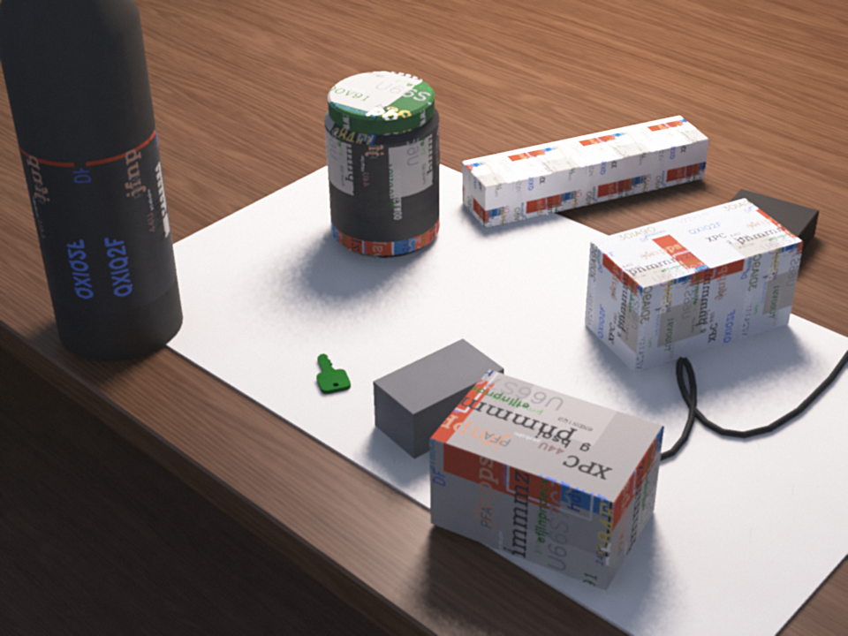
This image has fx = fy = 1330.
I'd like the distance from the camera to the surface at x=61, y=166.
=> I'd say 82.7 centimetres.
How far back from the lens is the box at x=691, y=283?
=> It's 87.4 centimetres away.
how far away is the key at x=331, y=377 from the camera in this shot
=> Close to 89.1 centimetres.
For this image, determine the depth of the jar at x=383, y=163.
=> That's 96.4 centimetres.
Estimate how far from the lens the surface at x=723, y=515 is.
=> Somewhere near 78.4 centimetres.
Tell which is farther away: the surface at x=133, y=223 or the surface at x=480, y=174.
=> The surface at x=480, y=174.
